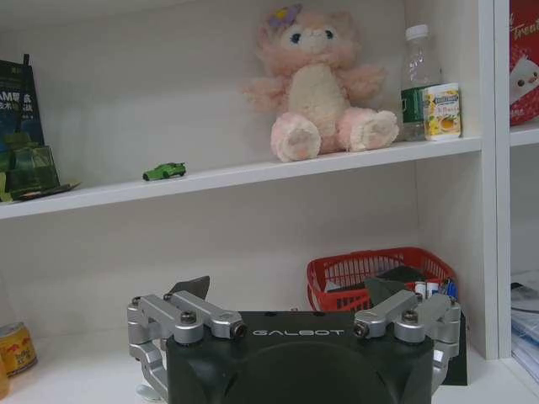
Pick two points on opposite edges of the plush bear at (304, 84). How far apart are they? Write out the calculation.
Physical size ≈ 22.3 cm
Edges: (249, 99), (375, 66)
Apparent size = √((375 − 249)² + (99 − 66)²) = 130 px
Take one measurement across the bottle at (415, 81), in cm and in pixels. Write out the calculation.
Physical size ≈ 5.6 cm
Edges: (401, 81), (438, 83)
Apparent size = √((438 − 401)² + (83 − 81)²) = 37 px
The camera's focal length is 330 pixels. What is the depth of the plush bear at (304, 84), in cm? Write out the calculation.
Depth = focal length × physical size ÷ apparent size = 330 × 22.3 ÷ 130 = 56.6 cm
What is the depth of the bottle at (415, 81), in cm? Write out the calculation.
Depth = focal length × physical size ÷ apparent size = 330 × 5.6 ÷ 37 = 49.9 cm
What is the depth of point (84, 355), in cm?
69.2
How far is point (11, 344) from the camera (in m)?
0.643
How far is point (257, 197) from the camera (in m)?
0.715
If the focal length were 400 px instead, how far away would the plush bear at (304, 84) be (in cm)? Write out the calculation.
Depth = focal length × physical size ÷ apparent size = 400 × 22.3 ÷ 130 = 68.6 cm
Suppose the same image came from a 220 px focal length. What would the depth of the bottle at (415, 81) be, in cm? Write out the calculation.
Depth = focal length × physical size ÷ apparent size = 220 × 5.6 ÷ 37 = 33.3 cm
